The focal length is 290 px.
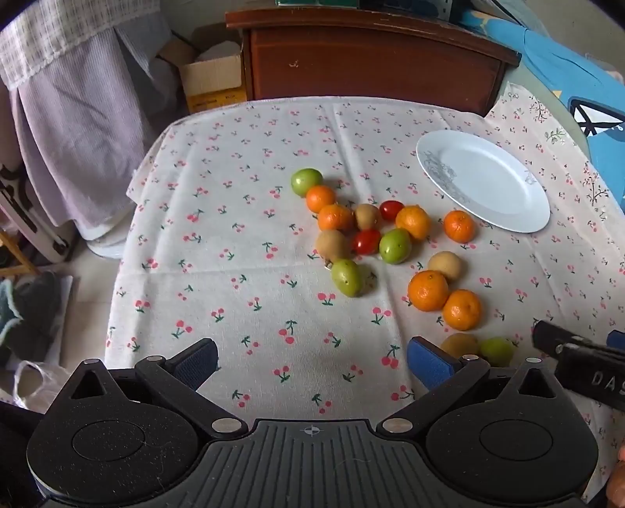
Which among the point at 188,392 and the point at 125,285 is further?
the point at 125,285

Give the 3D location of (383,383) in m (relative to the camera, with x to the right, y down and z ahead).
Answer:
(0.048, 0.079, 0.188)

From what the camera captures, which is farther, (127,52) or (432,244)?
(127,52)

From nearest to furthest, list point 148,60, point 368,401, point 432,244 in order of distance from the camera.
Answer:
point 368,401
point 432,244
point 148,60

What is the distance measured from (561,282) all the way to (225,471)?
355mm

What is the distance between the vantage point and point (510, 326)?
0.698 feet

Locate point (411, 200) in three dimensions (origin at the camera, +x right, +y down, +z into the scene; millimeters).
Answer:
(106, -75, 298)

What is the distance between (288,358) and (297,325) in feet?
0.088

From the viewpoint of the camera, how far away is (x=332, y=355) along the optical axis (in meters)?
0.201

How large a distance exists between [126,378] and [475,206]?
0.337 meters

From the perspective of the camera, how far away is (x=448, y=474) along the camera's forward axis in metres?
0.041

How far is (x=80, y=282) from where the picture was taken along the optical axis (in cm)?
58.7

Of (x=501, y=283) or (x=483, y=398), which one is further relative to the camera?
(x=501, y=283)

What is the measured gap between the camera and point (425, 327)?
8.43 inches

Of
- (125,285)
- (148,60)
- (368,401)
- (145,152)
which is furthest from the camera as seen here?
(145,152)

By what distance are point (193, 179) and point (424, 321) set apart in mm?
281

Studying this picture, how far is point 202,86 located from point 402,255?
51.0cm

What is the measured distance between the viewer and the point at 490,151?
36.1cm

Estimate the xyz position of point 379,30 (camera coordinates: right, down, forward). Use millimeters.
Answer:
(97, -352, 314)

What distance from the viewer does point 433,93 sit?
16.29 inches

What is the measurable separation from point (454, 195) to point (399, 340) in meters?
0.179

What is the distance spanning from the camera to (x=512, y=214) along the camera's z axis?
291mm

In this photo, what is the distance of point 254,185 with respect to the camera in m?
0.301
